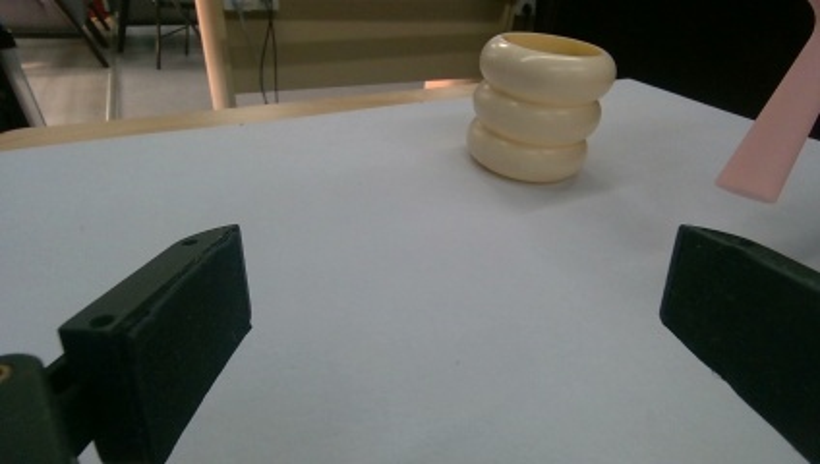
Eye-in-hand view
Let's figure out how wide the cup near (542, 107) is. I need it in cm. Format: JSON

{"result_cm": 9.9}

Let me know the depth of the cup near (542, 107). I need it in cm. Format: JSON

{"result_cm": 31.1}

